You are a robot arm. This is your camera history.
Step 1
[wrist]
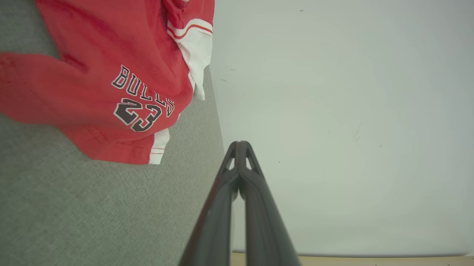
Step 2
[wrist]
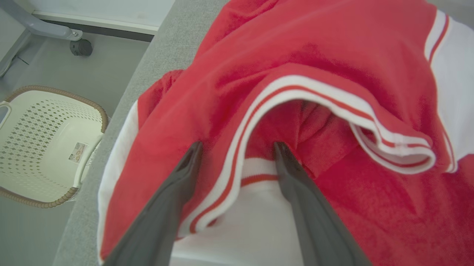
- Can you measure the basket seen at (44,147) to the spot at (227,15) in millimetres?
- 654 mm
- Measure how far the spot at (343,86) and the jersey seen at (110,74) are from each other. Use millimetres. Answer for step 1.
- 623 mm
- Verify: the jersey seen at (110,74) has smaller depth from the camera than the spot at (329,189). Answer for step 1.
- yes
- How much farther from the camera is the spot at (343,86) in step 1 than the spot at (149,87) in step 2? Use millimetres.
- 397 mm
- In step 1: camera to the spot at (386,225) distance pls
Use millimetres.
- 871 mm
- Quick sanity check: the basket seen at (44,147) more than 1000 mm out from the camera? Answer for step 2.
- no
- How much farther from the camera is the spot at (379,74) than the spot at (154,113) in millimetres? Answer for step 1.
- 370 mm
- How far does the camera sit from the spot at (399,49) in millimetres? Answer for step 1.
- 481 mm
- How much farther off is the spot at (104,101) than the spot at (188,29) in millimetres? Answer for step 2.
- 369 mm
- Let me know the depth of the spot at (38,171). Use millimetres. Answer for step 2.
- 471 mm
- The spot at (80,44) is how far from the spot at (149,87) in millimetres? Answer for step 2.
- 635 mm
